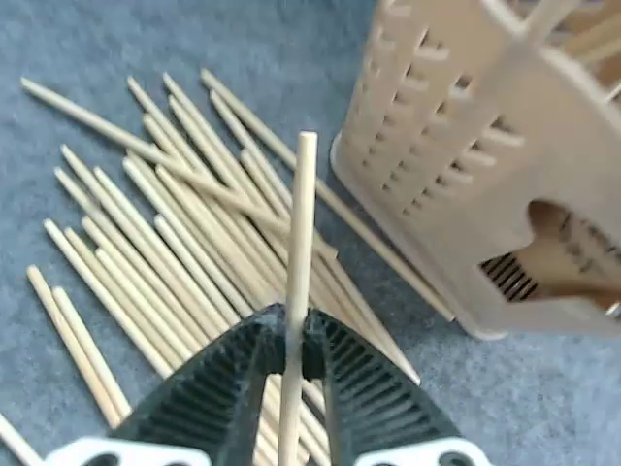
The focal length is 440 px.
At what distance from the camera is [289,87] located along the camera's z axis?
25.9cm

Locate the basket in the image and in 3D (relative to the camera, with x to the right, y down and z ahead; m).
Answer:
(467, 184), at (0.052, -0.017, 0.157)

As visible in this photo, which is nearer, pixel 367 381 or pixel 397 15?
pixel 367 381

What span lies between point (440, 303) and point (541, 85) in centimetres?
15.7

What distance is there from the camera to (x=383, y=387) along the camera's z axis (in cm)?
9.3

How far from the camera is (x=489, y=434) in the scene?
0.232 meters

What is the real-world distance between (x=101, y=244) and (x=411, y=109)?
17.0 centimetres

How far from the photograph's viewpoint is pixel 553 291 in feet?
0.539

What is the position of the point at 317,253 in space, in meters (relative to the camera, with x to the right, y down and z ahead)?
(-0.002, 0.011, 0.238)

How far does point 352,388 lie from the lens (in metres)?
0.093

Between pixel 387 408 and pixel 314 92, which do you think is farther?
pixel 314 92

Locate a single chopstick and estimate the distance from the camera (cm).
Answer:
(303, 233), 11.9 cm

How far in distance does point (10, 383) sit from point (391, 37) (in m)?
0.231

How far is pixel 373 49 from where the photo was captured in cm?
15.3

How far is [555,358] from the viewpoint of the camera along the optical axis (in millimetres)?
245

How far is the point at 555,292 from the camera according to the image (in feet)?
0.535

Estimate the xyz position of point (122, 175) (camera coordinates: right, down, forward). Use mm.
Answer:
(-109, -32, 239)

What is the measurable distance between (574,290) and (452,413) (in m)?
0.111

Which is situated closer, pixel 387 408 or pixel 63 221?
pixel 387 408
